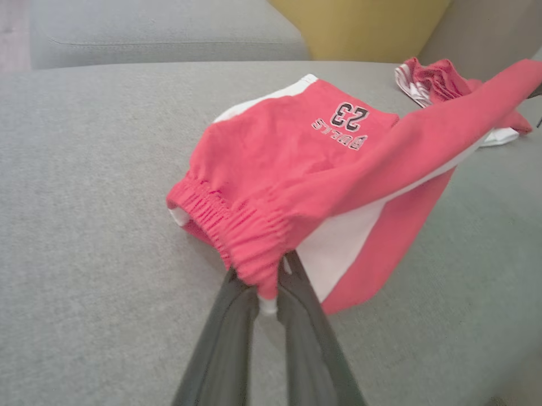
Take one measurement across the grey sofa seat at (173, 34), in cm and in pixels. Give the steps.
Real size ≈ 53.1 cm
Opposite edges: (30, 34), (299, 34)
Apparent size = 299 - 30 = 269 px
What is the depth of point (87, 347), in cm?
15.3
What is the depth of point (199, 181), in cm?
16.7
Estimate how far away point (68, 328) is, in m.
0.156
